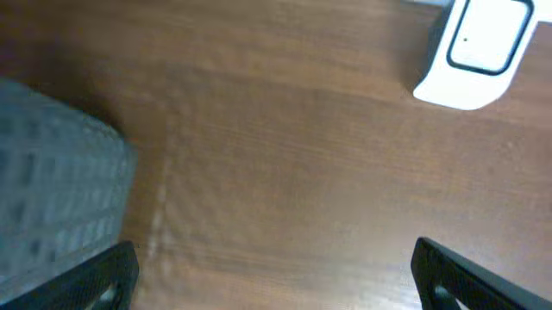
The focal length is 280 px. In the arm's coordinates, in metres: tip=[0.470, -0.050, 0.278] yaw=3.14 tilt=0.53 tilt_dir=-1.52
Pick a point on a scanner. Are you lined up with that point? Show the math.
Scanner: at (474, 52)
Where the gripper would land: (283, 195)
Gap right in the image: about 0.219 m
Gap up in the image: about 0.169 m
Image right, in the arm's axes = (cos(yaw), sin(yaw)) = (cos(3.14), sin(3.14)) = (-1.000, 0.002)
Image up, in the arm's axes = (-sin(yaw), cos(yaw)) = (-0.002, -1.000)
Move = gap right * image right + gap up * image up = 0.219 * (-1.000, 0.002) + 0.169 * (-0.002, -1.000) = (-0.219, -0.169) m
Target = tip + move = (0.470, -0.050) + (-0.219, -0.169) = (0.251, -0.219) m
Distance to move = sqrt((-0.219)^2 + (-0.169)^2) = 0.277 m
Lined up (within 0.02 m)? 0.277 >= 0.02, so no
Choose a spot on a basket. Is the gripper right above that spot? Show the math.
Basket: at (52, 172)
Where the gripper would land: (283, 195)
Gap right in the image: about -0.202 m
Gap up in the image: about 0.029 m
Image right, in the arm's axes = (cos(yaw), sin(yaw)) = (cos(3.14), sin(3.14)) = (-1.000, 0.002)
Image up, in the arm's axes = (-sin(yaw), cos(yaw)) = (-0.002, -1.000)
Move = gap right * image right + gap up * image up = -0.202 * (-1.000, 0.002) + 0.029 * (-0.002, -1.000) = (0.202, -0.029) m
Target = tip + move = (0.470, -0.050) + (0.202, -0.029) = (0.672, -0.079) m
Distance to move = sqrt(0.202^2 + (-0.029)^2) = 0.204 m
Lined up (within 0.02 m)? 0.204 >= 0.02, so no
